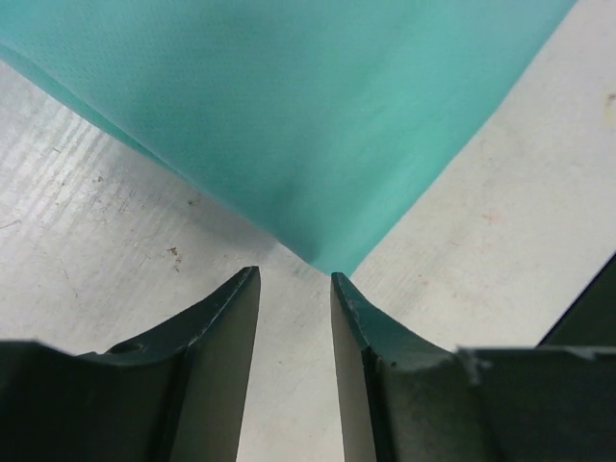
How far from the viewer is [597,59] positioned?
0.683ft

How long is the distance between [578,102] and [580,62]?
2.2 centimetres

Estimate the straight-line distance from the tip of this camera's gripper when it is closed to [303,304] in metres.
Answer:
0.06

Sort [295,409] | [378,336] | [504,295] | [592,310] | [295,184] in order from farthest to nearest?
[592,310] → [504,295] → [295,409] → [295,184] → [378,336]

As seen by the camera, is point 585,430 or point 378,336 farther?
point 378,336

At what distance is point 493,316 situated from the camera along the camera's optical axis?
10.15 inches

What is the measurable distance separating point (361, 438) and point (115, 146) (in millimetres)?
135

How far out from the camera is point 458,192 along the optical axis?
20.9 cm

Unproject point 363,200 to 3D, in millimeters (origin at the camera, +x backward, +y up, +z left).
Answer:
(-163, 15, -25)

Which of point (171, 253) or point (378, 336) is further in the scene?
point (171, 253)

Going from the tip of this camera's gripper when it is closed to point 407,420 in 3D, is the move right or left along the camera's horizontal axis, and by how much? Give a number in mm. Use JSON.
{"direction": "right", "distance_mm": 18}

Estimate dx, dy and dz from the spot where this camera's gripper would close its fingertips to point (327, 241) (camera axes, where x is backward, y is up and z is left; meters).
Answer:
(-0.015, 0.015, -0.014)

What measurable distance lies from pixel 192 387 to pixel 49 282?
0.397ft

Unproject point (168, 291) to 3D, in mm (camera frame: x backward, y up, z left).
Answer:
(-174, -26, 63)

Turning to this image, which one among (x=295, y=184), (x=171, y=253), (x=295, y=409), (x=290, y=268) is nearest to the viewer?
(x=295, y=184)

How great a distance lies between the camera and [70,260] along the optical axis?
0.15 meters

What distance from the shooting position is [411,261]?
21.6 centimetres

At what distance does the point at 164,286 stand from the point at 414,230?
5.20 inches

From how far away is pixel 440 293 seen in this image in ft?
0.76

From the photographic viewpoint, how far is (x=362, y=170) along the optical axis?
0.16 metres

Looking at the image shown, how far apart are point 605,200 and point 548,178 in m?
0.06

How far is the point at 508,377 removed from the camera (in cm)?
3.1

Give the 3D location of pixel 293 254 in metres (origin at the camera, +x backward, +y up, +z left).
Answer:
(-0.189, -0.010, 0.006)

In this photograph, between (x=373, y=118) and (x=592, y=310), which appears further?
(x=592, y=310)

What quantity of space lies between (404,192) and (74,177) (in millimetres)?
136

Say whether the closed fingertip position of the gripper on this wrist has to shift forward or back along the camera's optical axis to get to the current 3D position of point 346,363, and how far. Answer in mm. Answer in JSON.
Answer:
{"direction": "back", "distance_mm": 61}

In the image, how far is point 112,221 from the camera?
0.509 feet
